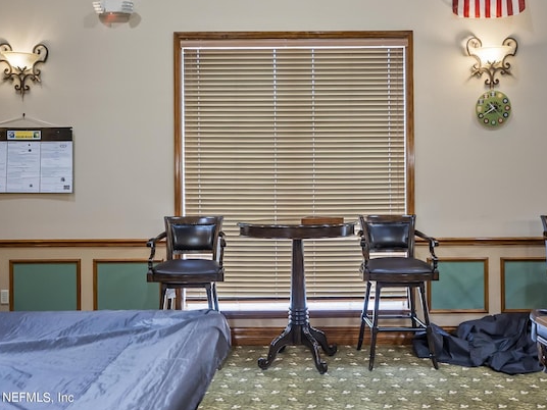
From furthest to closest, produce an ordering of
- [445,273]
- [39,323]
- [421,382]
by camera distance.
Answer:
[445,273] > [421,382] > [39,323]

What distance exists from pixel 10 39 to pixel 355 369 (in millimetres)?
3932

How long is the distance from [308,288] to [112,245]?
1720 mm

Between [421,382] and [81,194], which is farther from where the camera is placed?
[81,194]

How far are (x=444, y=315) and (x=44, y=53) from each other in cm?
408

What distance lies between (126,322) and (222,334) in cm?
29

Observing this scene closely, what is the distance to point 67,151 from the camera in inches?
170

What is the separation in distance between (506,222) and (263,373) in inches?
94.9

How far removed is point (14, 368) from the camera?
1.22 meters

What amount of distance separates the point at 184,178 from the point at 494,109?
2.73m

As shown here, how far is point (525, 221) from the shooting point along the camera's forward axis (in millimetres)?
4215

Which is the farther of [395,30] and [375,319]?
[395,30]

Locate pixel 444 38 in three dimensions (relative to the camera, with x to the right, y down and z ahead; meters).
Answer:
(1.46, -1.43, 4.24)

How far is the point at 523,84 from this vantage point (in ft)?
13.9

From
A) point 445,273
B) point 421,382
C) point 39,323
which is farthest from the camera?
point 445,273

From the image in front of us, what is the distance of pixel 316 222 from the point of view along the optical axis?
3.52m

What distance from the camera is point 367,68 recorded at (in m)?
4.36

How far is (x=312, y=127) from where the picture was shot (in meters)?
4.40

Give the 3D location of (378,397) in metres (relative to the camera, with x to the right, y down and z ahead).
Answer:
(0.63, 1.16, 3.01)

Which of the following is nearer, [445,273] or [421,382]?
[421,382]

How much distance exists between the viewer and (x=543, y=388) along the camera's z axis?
3094 mm

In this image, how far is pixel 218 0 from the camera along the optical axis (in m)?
4.31

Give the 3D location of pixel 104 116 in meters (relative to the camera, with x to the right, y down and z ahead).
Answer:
(-1.45, -0.76, 4.34)
